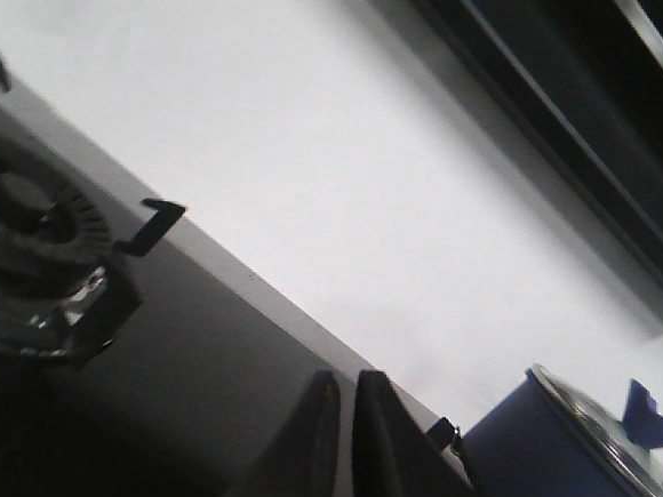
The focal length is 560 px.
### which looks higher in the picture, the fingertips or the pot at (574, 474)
The fingertips are higher in the picture.

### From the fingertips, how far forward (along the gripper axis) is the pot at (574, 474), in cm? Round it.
Only counting the approach direction, the pot at (574, 474) is forward of the fingertip plane by 19 cm.

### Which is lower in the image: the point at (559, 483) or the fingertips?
The point at (559, 483) is lower in the image.

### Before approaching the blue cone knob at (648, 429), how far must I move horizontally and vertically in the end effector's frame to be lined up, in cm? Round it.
To line the gripper up with the blue cone knob at (648, 429) in its own frame, it should move 22 cm to the right and 19 cm down.

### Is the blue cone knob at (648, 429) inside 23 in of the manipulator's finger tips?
yes

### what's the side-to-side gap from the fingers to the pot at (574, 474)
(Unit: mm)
The sideways correction needed to align the end effector with the pot at (574, 474) is 144 mm to the right.

